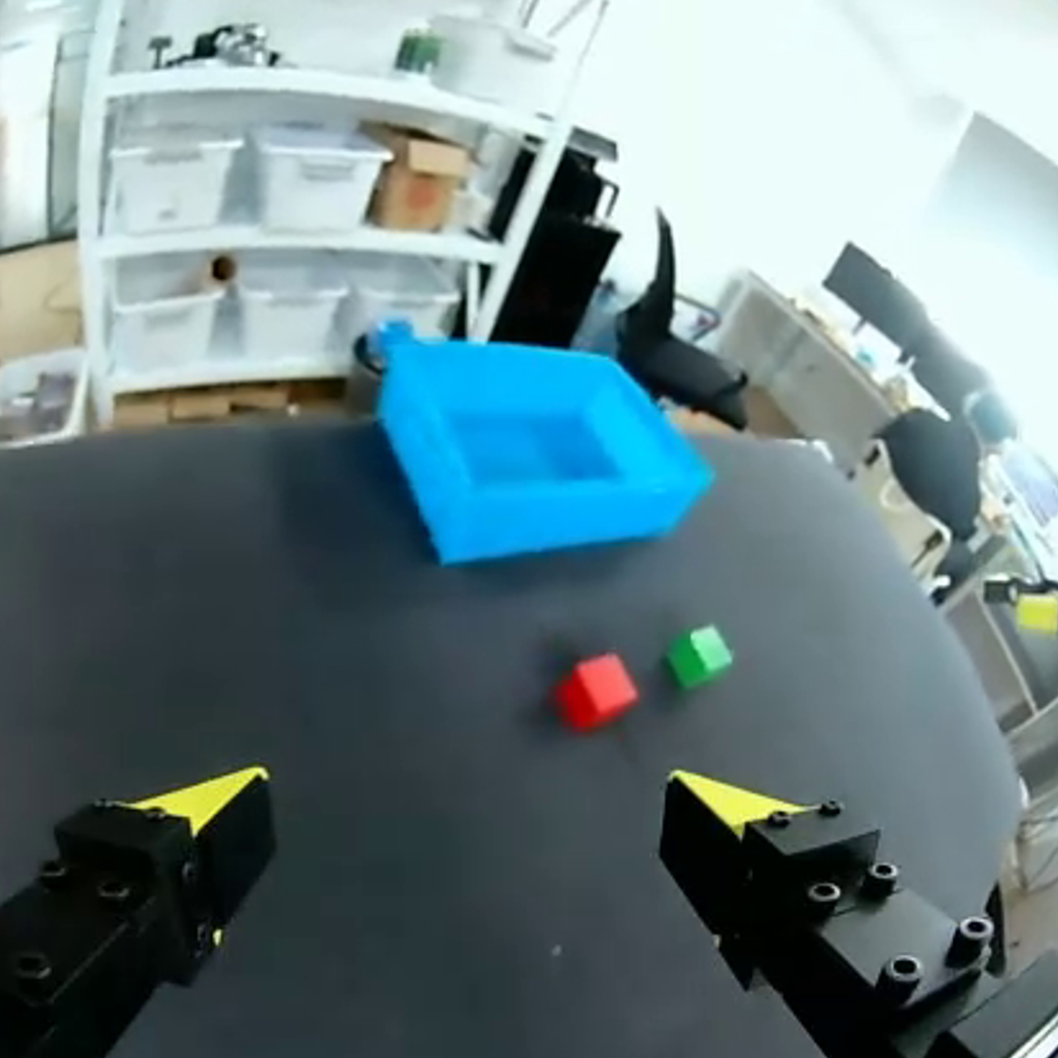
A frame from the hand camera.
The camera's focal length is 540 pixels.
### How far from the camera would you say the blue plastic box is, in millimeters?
461 millimeters

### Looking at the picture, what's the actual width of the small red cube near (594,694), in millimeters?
45 millimeters

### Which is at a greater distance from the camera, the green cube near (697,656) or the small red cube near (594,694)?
The green cube

